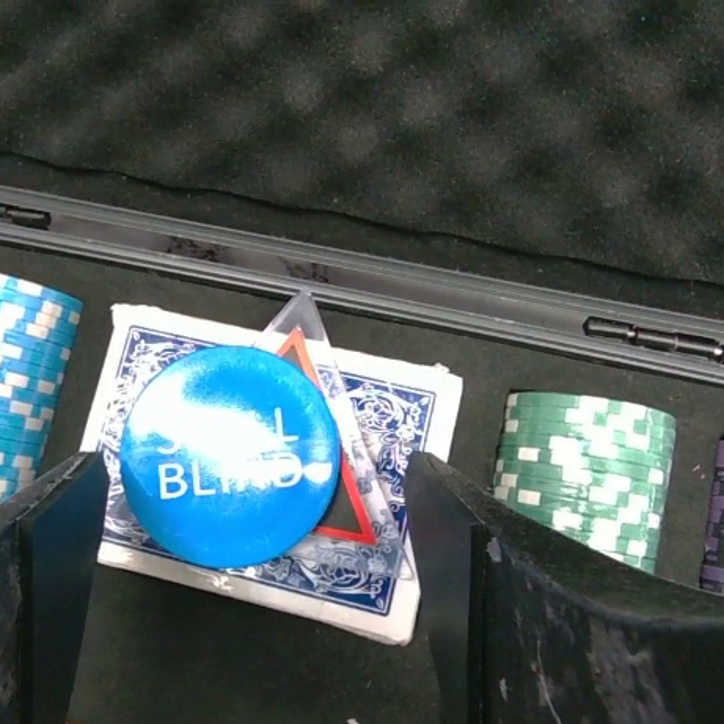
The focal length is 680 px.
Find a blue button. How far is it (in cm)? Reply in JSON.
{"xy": [230, 435], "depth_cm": 15.2}
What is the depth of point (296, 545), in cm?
16.1
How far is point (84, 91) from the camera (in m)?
0.185
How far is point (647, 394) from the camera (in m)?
0.167
